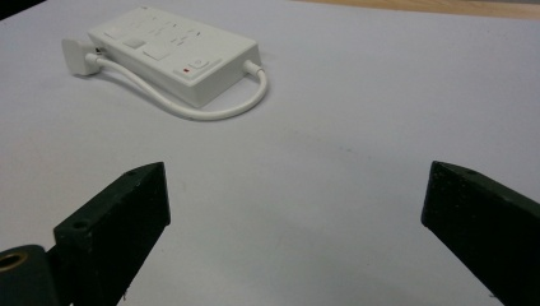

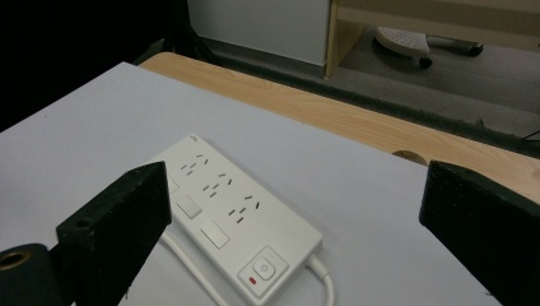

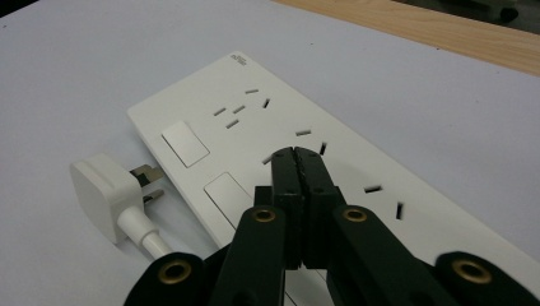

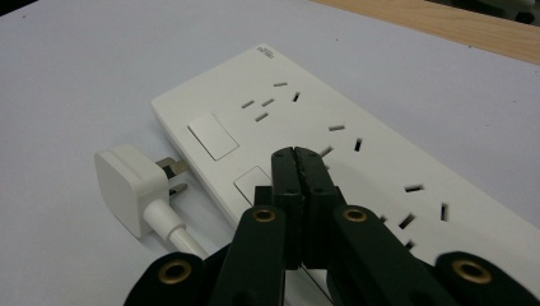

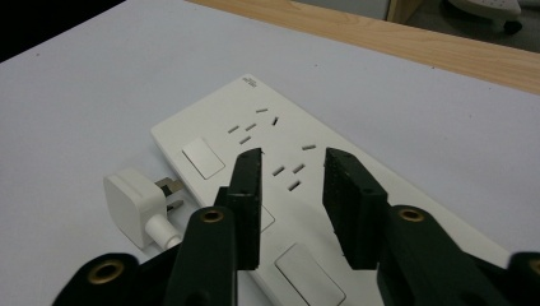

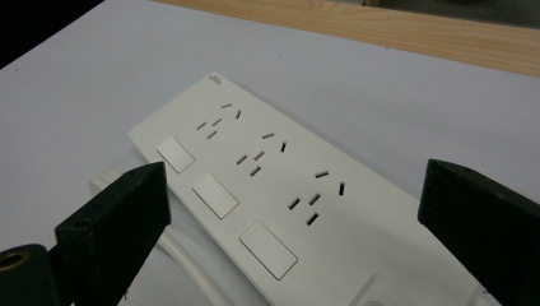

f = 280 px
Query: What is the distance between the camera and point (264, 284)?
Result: 12.7 cm
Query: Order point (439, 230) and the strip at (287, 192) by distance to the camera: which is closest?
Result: Point (439, 230)
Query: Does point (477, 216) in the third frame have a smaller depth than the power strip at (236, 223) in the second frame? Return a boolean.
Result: True
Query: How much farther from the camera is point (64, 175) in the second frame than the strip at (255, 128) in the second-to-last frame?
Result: 18.8 cm
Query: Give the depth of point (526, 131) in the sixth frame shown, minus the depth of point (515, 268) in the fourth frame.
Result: 8.3 cm
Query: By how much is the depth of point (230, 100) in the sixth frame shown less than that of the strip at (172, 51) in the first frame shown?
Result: 7.0 cm
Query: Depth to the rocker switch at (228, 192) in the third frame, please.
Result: 12.5 cm
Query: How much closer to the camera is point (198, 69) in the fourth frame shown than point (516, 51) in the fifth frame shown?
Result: 4.9 cm
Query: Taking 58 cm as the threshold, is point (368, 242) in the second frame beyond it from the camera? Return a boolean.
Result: False
